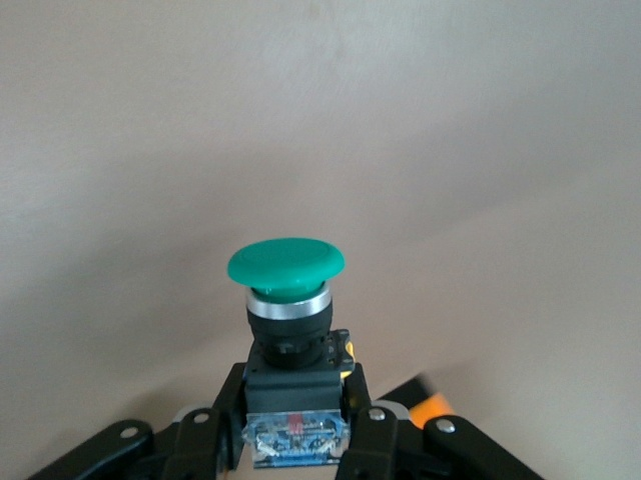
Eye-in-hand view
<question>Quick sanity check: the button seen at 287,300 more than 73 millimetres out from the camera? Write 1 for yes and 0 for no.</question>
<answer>1</answer>
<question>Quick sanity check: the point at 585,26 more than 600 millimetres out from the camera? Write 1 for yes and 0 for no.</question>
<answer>0</answer>
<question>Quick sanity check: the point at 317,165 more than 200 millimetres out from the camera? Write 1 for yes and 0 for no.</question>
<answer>1</answer>
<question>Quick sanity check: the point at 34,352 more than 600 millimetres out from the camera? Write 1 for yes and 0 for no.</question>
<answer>0</answer>
